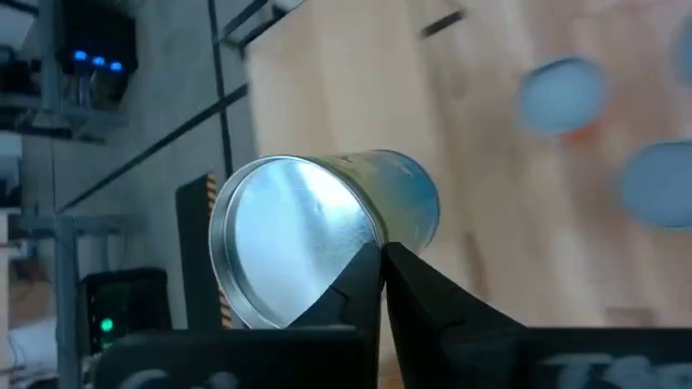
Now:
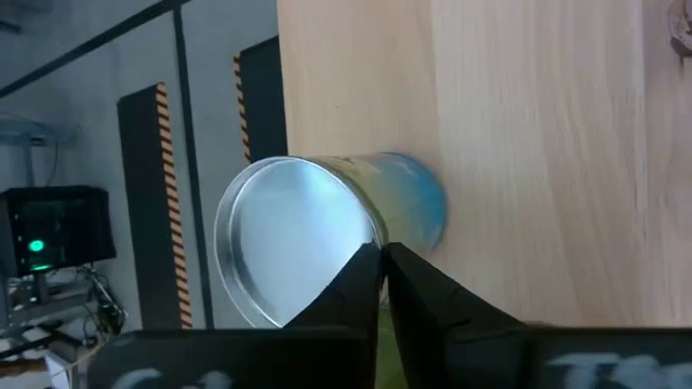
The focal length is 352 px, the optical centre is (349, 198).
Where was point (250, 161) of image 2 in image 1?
hidden
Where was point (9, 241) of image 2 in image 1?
[85, 322]
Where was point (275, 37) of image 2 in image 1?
hidden
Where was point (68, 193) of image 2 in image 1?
[134, 276]
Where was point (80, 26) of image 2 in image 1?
[148, 133]
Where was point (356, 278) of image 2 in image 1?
on the gripper
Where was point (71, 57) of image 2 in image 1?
[141, 159]
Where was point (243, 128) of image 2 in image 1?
hidden
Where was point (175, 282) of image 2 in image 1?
hidden
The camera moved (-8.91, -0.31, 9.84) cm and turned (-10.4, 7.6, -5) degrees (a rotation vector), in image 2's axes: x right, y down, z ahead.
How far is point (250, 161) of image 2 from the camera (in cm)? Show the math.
Same point in image 1: hidden, so can't triangulate
Estimated depth ~ 156.7 cm
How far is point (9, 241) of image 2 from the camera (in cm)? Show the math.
Same point in image 1: (85, 322)
Lens distortion: small
Corrected for the turn = (85, 322) rotated by (10.4, -7.6, 5) degrees = (9, 237)
Disparity in y = 237 - 241 = -4 px, too small to triangulate
Estimated depth ~ 182.5 cm
